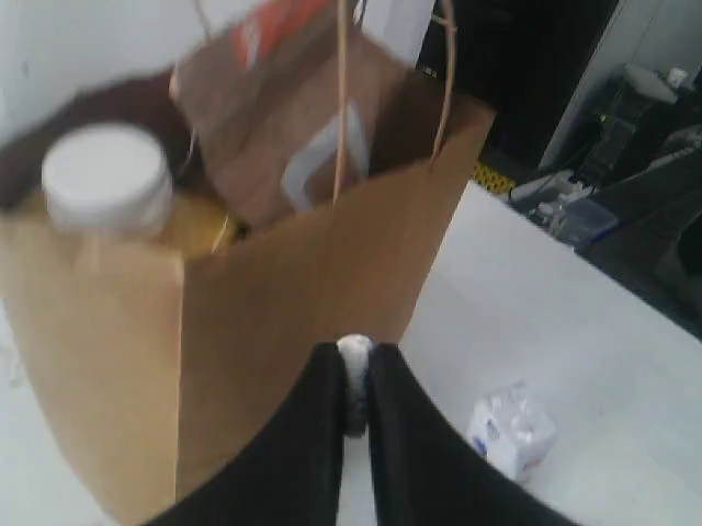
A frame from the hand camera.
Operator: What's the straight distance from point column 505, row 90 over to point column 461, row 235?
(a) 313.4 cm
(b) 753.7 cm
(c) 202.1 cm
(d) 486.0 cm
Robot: (c) 202.1 cm
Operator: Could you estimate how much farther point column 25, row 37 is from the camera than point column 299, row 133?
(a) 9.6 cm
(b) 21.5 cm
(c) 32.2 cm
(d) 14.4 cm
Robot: (c) 32.2 cm
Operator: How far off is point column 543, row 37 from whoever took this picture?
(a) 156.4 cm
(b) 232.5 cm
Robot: (b) 232.5 cm
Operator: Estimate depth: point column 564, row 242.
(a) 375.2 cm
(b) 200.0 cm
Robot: (b) 200.0 cm
